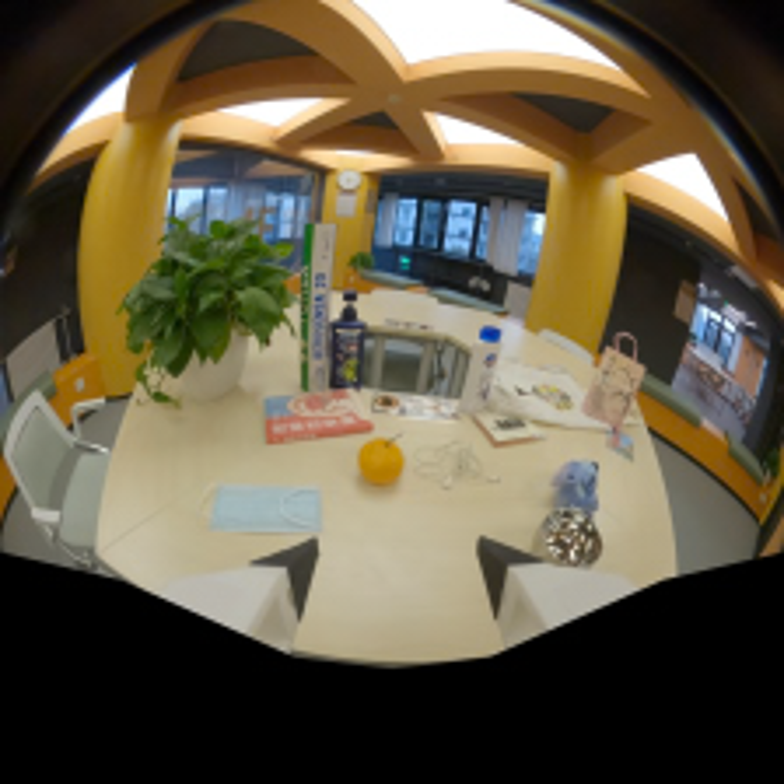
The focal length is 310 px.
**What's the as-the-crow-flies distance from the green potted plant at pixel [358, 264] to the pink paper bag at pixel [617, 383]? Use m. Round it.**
Around 4.64 meters, point to point.

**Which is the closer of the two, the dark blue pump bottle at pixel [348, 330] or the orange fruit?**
It's the orange fruit.

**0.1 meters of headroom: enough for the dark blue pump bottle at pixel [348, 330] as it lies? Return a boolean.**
false

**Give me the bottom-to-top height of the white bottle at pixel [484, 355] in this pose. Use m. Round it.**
It stands 0.20 meters high.

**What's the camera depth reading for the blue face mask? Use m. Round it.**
Close to 0.39 meters.

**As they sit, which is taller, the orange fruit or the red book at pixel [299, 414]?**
It's the orange fruit.

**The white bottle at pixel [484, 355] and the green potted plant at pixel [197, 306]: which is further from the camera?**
the white bottle

